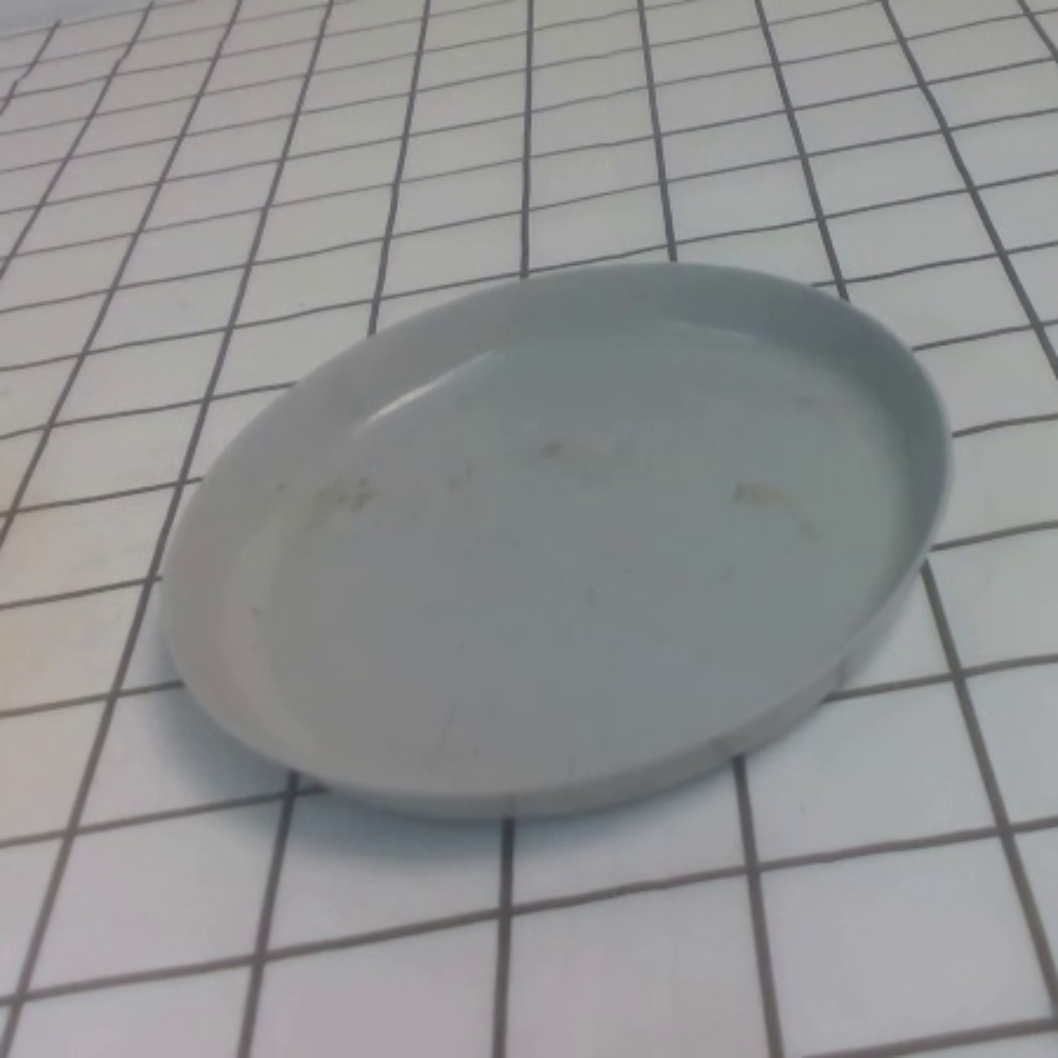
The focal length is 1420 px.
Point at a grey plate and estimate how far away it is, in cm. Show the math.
Pixel: (565, 541)
Edge pixels: (173, 650), (949, 438)
Apparent size = √((949 − 173)² + (650 − 438)²) = 804 px
Physical size ≈ 19.3 cm
Depth = focal length × physical size / apparent size = 1420 × 19.3 / 804 = 34.1 cm
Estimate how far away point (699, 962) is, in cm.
27.1
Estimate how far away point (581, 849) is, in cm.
29.7
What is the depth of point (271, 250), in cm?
54.2
